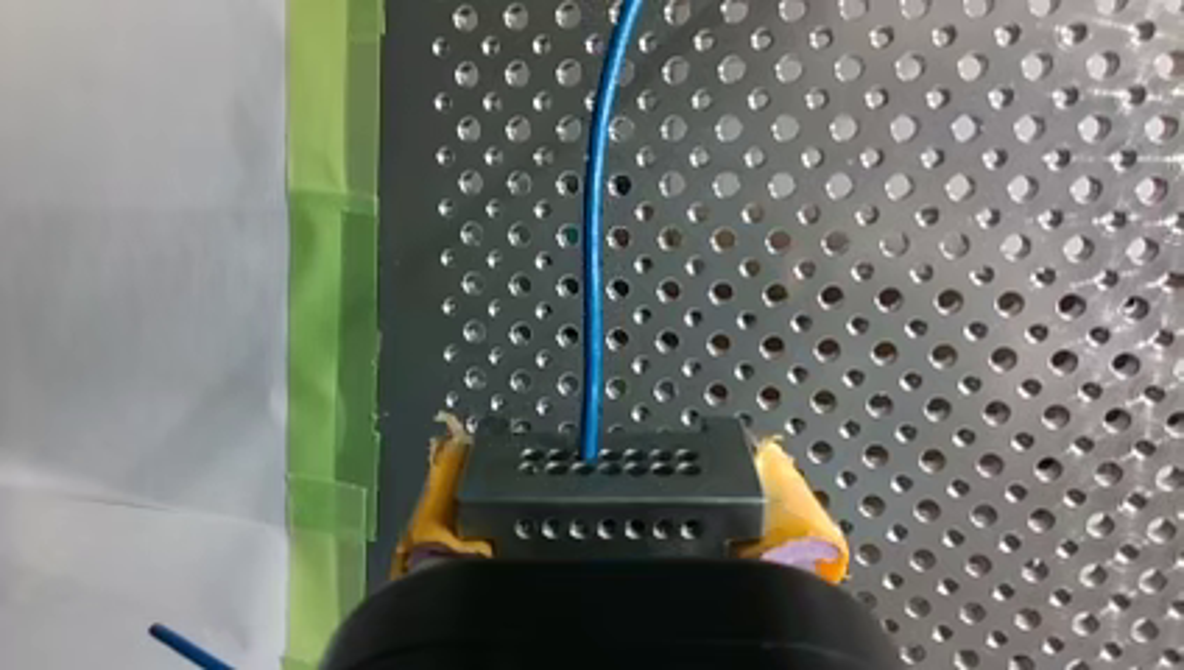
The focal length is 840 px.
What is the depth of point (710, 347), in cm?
32.7
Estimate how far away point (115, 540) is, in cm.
42.0
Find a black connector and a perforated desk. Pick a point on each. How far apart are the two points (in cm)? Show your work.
Black connector: at (610, 484), depth ≈ 11.4 cm
Perforated desk: at (906, 280), depth ≈ 30.4 cm
Offset in the image plane ≈ 11.9 cm
Depth offset = 30.4 - 11.4 = 19.0 cm
Total distance = √(offset in the image plane² + depth offset²) = √(11.9² + 19.0²) = 22.4 cm
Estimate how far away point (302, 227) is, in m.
0.352
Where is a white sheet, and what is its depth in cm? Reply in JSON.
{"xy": [138, 280], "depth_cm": 38.4}
